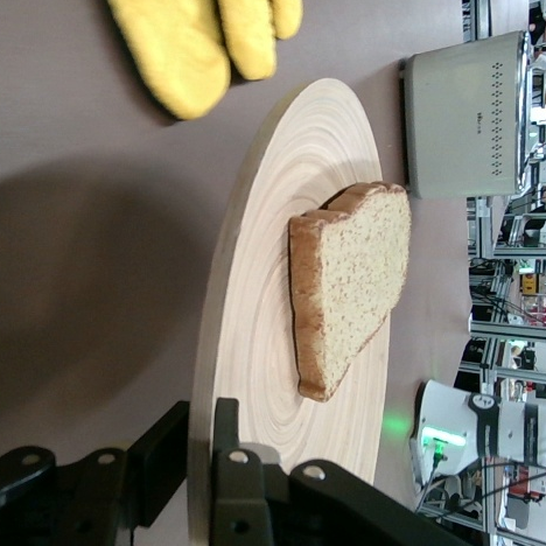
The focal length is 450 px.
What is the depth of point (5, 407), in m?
0.227
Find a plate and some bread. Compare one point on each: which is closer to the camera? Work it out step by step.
Plate: pixel (260, 324), depth ~ 20.3 cm
Bread: pixel (349, 285), depth ~ 24.9 cm
Comparison: 20.3 < 24.9
Answer: plate
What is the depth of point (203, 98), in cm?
31.5
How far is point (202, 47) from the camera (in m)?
0.315
